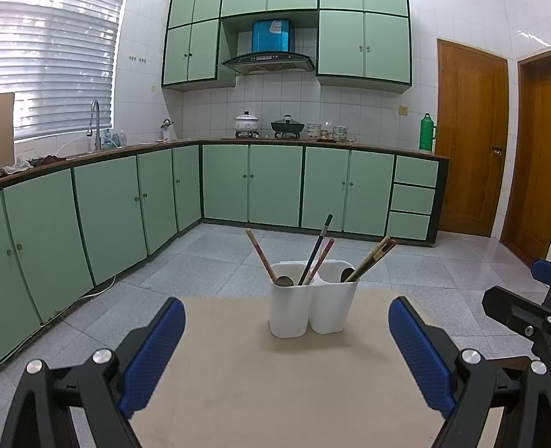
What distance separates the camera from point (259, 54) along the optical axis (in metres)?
2.033

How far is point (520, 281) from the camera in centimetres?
148.6

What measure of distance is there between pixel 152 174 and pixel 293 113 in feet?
5.090

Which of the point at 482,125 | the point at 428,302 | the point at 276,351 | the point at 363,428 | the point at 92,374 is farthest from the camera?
the point at 482,125

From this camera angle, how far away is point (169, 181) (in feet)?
6.463

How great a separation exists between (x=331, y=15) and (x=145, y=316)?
256.6cm

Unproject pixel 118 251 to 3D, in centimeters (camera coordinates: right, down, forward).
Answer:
(-97.9, 16.3, 149.3)

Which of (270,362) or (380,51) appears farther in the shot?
(380,51)

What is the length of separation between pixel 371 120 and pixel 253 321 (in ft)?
8.132

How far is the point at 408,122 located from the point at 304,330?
8.374 ft

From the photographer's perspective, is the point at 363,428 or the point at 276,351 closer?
the point at 363,428

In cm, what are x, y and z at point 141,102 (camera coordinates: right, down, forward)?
(-126.5, -113.8, 216.8)

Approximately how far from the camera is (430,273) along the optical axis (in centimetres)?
169.9

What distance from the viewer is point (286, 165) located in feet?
7.322

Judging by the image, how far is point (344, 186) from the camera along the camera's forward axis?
215.8 centimetres

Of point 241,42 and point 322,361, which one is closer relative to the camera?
point 322,361

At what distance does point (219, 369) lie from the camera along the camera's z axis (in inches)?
15.25

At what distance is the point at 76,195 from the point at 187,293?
0.832 meters

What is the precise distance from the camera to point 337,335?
471 mm

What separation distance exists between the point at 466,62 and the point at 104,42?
11.086ft

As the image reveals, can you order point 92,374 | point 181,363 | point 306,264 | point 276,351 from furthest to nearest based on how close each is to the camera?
point 306,264
point 276,351
point 181,363
point 92,374

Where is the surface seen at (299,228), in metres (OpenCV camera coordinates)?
(0.213, 0.038, 2.381)

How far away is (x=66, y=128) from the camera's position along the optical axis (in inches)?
56.43
